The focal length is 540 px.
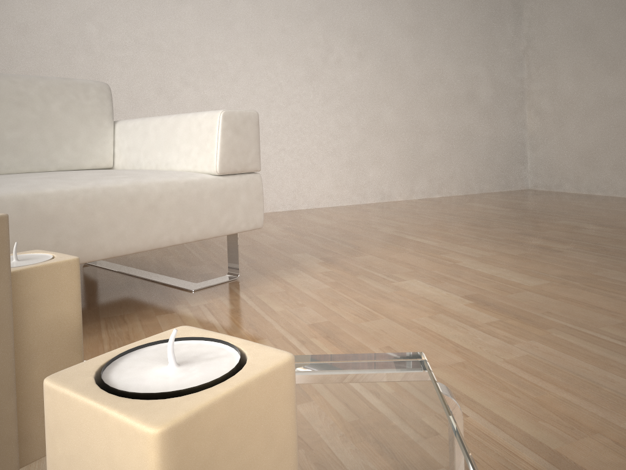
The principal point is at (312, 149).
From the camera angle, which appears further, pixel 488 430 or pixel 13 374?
pixel 488 430

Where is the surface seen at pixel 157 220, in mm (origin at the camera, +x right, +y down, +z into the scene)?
(-424, 193, 1460)

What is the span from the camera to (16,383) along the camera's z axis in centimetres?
37

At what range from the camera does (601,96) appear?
12.8 feet

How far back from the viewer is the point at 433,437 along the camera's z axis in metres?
0.39

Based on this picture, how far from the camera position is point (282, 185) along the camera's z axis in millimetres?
3671

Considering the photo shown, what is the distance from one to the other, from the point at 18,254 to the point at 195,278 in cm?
153

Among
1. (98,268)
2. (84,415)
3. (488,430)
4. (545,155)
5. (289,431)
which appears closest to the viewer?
(84,415)

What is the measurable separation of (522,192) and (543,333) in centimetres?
328

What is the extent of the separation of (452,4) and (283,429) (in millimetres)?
4383

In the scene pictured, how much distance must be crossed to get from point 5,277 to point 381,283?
1.54 metres

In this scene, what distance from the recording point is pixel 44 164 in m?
1.83

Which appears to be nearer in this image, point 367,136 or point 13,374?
point 13,374

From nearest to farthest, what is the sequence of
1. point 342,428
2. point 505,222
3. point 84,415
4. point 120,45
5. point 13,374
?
point 84,415 → point 13,374 → point 342,428 → point 505,222 → point 120,45

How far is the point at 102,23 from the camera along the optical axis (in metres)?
3.21

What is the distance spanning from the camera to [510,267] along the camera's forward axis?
74.6 inches

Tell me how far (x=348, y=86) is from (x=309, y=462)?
3.59m

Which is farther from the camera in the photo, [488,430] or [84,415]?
[488,430]

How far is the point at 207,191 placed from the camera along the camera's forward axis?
1591 millimetres

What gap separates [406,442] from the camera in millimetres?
384

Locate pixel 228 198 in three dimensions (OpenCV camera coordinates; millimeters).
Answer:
(-259, 152, 1652)

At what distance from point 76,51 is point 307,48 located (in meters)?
1.49

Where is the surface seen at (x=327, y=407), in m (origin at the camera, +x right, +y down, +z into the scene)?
(0.01, 0.21, 0.44)
